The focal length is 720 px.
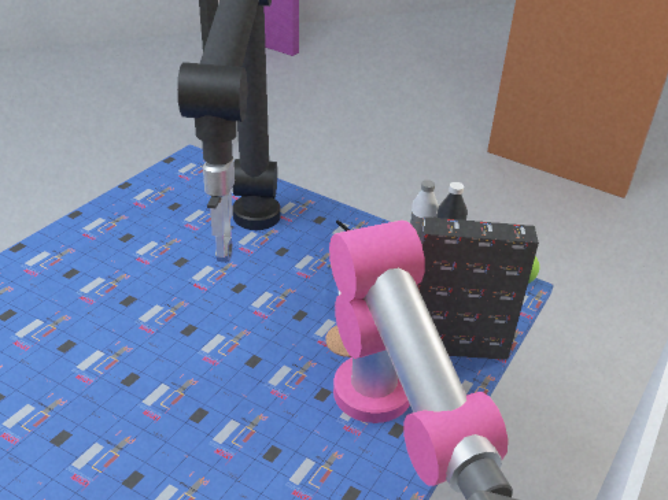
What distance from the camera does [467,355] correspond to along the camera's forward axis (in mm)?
1389

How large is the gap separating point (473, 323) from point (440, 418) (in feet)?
1.13

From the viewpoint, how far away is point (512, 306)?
4.280 ft

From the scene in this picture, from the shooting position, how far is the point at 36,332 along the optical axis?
4.654 ft

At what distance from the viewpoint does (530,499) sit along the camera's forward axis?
74.50 inches

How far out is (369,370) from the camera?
122.1 centimetres

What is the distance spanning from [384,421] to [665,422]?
1.28m

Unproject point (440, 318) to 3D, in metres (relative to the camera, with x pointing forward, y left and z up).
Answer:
(1.336, -0.200, -0.128)

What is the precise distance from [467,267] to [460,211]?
288 mm

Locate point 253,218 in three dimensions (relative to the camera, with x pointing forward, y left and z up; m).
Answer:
(1.681, 0.182, 0.071)

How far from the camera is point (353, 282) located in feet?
3.65

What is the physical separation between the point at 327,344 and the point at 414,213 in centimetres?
37.4

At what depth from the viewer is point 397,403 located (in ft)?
4.10

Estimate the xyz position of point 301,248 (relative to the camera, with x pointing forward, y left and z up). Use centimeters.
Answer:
(165.4, 7.3, 0.3)

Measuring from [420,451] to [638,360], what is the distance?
1.56 metres

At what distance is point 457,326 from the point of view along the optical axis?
134.5cm

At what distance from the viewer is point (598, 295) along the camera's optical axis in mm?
2590

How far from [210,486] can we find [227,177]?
19.40 inches
